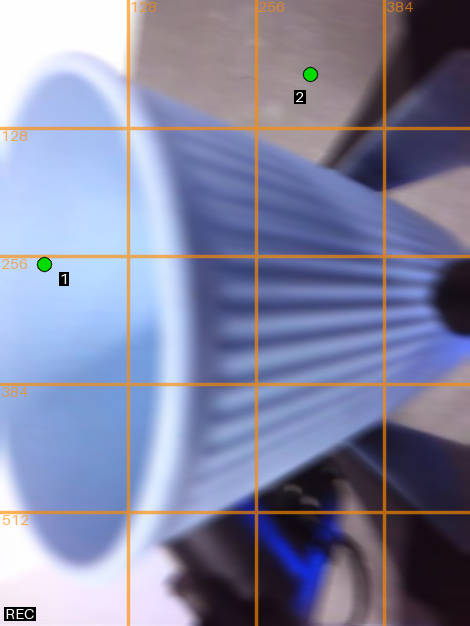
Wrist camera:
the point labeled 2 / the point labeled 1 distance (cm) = 46.2
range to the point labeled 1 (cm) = 9.8
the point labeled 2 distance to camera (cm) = 47.4
